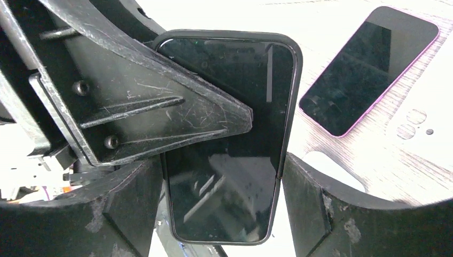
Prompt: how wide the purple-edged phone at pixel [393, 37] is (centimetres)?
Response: approximately 7.0 centimeters

